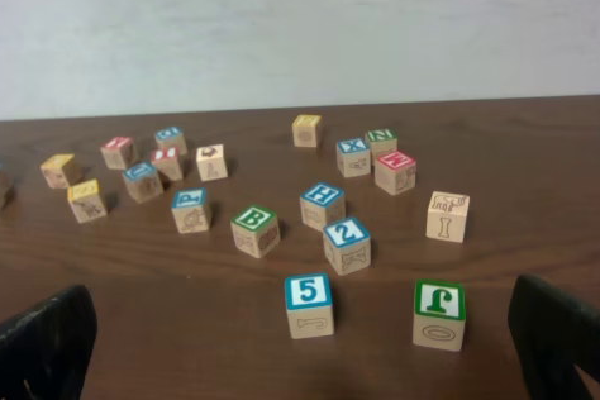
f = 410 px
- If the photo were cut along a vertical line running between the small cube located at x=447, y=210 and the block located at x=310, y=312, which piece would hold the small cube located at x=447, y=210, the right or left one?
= right
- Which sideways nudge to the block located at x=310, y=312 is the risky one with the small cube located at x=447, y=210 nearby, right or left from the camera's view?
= right
